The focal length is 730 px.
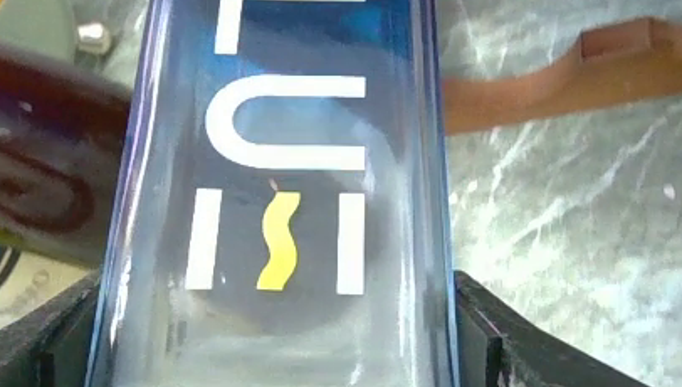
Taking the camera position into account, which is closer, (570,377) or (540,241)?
(570,377)

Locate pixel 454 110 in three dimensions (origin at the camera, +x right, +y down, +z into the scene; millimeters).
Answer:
(50, -37, 327)

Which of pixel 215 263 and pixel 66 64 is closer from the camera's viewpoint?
pixel 215 263

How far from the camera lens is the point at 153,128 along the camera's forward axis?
130 mm

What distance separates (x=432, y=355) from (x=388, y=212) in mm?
25

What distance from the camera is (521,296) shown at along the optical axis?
12.17 inches

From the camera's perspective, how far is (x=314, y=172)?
0.13m

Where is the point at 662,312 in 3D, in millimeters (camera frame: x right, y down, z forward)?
(120, 44, 276)

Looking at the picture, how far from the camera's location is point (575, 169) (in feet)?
1.03

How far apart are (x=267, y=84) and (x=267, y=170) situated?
18mm

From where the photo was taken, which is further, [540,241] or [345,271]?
[540,241]

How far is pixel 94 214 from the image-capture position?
26.5 centimetres

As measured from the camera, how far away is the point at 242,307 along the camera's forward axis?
11.5 cm

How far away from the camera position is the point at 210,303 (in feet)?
0.38

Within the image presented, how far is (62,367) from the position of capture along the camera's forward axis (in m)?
0.10

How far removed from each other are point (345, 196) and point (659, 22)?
7.90 inches

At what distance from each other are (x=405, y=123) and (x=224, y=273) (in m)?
0.04

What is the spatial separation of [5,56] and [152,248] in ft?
0.52

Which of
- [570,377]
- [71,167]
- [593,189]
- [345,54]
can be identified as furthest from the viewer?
[593,189]

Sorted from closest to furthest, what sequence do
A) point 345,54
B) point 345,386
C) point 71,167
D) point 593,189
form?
point 345,386
point 345,54
point 71,167
point 593,189

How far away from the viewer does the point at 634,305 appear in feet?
0.93

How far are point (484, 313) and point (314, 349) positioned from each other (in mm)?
27

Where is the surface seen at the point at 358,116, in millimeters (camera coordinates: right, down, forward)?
(3, -14, 131)
